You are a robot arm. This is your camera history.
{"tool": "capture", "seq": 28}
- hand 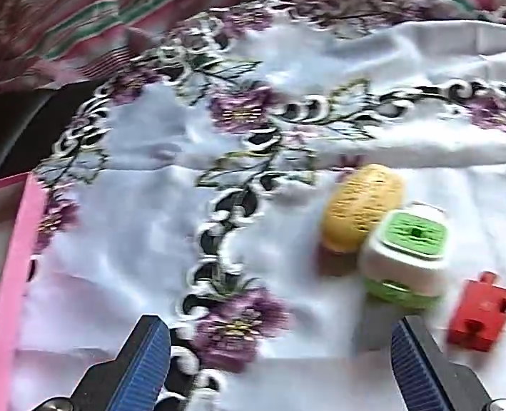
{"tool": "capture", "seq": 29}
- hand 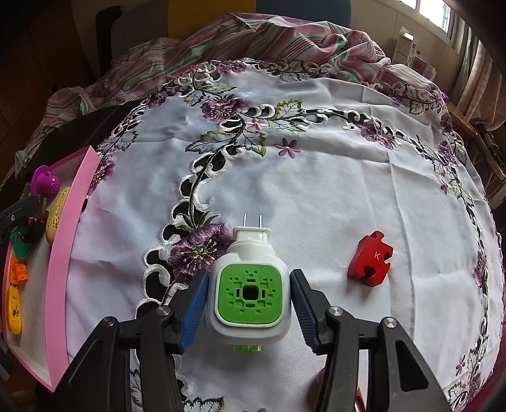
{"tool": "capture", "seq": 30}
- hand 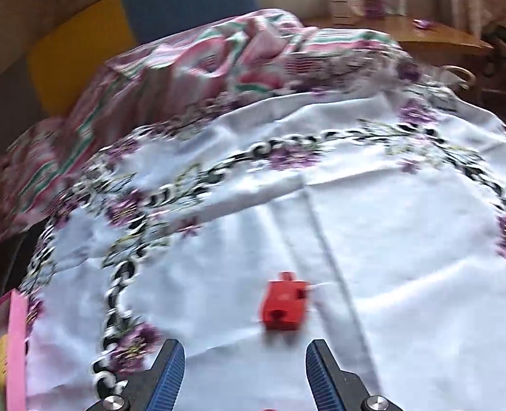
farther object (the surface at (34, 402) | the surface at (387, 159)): the surface at (387, 159)
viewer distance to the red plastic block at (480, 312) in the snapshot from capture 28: 8.7 inches
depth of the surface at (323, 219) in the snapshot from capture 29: 6.6 inches
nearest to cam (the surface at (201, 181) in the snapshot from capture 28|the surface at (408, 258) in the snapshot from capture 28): the surface at (408, 258) in the snapshot from capture 28
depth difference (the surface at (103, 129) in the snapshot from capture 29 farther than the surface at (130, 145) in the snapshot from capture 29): 1.8 inches
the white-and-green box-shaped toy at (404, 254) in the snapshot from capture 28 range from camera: 8.7 inches
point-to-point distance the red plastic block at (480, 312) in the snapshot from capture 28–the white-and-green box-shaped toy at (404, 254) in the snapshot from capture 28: 2.4 inches
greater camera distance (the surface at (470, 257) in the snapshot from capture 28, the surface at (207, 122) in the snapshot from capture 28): the surface at (207, 122) in the snapshot from capture 28
